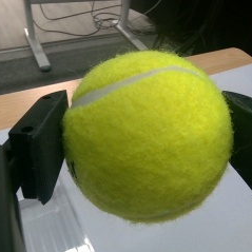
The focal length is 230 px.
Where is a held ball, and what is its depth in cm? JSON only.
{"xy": [147, 134], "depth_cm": 7.4}
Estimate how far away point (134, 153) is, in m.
0.075
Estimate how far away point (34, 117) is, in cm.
8.5
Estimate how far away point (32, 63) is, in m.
1.535
